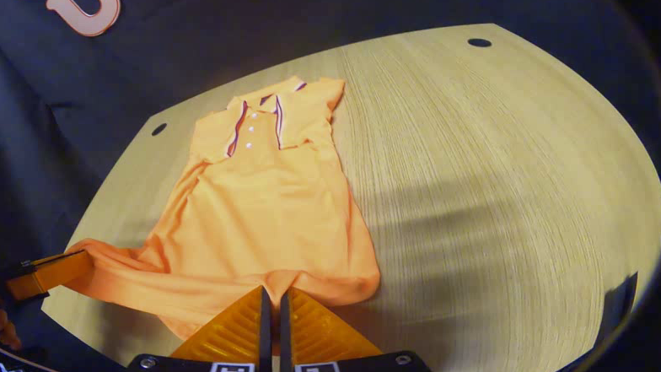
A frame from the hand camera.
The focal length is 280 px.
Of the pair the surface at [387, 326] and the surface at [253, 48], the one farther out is the surface at [253, 48].
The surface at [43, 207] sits 57 centimeters from the camera.
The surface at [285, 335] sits 10 centimeters from the camera.
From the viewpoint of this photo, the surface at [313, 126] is 36 centimeters away.
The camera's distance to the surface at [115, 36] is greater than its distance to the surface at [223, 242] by 18 centimeters.
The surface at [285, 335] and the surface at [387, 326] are 11 centimeters apart.
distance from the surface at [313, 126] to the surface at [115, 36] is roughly 65 centimeters
